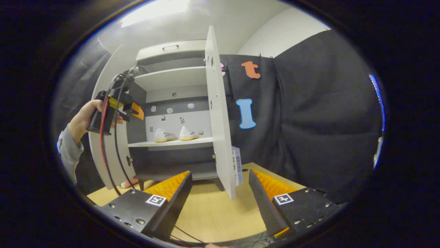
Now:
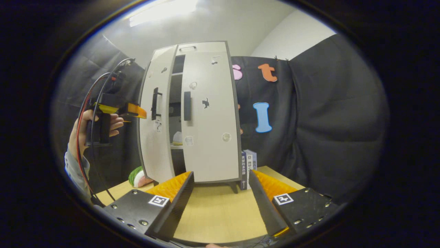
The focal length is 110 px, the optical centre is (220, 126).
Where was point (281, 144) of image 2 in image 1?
[266, 139]
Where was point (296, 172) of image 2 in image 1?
[285, 167]
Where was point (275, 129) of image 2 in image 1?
[259, 125]
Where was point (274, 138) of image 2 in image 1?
[258, 134]
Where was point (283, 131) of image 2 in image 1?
[267, 126]
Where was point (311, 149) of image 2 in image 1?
[298, 143]
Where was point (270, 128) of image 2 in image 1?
[254, 124]
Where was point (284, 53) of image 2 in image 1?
[268, 51]
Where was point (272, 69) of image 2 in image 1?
[255, 66]
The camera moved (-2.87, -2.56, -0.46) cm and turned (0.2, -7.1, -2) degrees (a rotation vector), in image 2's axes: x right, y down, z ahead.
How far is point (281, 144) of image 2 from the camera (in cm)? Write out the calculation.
In image 1: (266, 139)
Lens distortion: too large to triangulate
Depth by eye ≈ 96.1 cm
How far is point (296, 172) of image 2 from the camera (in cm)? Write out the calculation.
In image 1: (285, 167)
Lens distortion: too large to triangulate
Depth by eye ≈ 89.1 cm
